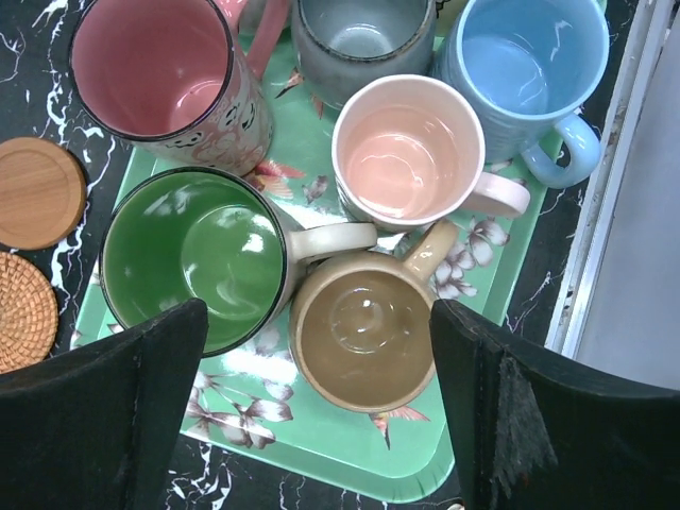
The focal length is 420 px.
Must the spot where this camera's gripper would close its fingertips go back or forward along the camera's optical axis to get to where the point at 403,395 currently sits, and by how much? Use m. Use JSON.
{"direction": "forward", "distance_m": 0.095}

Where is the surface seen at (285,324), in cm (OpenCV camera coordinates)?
(-4.4, 5.2, 32.9)

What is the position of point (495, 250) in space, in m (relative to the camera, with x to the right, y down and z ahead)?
(0.122, -0.007, 0.329)

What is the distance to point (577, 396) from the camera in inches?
2.41

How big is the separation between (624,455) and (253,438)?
31.3cm

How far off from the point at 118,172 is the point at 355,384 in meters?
0.250

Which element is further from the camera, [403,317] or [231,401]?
[231,401]

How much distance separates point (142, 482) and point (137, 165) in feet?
0.914

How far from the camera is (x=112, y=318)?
13.07 inches

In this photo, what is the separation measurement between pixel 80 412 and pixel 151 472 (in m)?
0.039

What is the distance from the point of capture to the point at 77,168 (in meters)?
0.331

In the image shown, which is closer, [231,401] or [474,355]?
[474,355]

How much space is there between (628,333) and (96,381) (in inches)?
13.87

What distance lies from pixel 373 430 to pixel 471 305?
0.412 ft

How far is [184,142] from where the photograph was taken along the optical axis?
22.3cm

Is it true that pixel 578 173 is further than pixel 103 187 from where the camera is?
No

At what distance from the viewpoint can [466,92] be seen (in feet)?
0.808

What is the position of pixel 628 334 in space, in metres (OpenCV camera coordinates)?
(0.216, 0.056, 0.311)

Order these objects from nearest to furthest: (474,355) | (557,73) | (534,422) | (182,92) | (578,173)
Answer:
(534,422), (474,355), (578,173), (557,73), (182,92)

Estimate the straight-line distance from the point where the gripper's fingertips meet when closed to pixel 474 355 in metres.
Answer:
0.062

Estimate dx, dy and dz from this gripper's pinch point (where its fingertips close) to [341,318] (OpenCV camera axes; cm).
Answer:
(0.9, 2.8, 16.5)

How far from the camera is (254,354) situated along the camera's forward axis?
33.0cm

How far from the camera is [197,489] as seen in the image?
33.5 centimetres

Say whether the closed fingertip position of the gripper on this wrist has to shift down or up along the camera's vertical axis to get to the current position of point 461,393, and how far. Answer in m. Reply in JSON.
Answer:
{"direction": "down", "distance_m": 0.020}

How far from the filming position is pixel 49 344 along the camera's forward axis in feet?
1.087

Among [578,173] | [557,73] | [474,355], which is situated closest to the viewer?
[474,355]

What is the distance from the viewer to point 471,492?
0.352 ft
